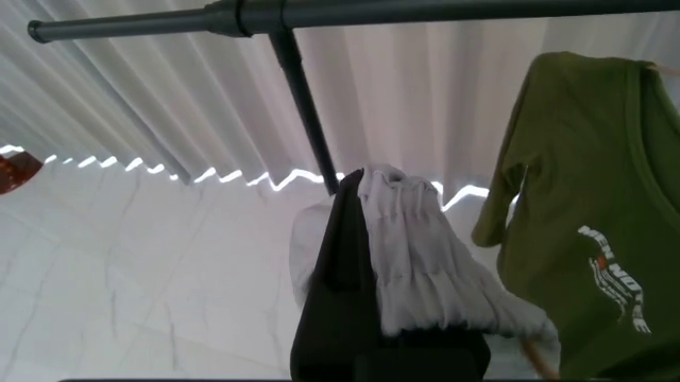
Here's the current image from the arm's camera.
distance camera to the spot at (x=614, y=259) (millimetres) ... 411
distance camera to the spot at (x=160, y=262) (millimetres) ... 1581
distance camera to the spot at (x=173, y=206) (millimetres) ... 1771
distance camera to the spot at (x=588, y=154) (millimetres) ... 397
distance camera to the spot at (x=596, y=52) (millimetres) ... 879
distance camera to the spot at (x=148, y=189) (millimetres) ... 1892
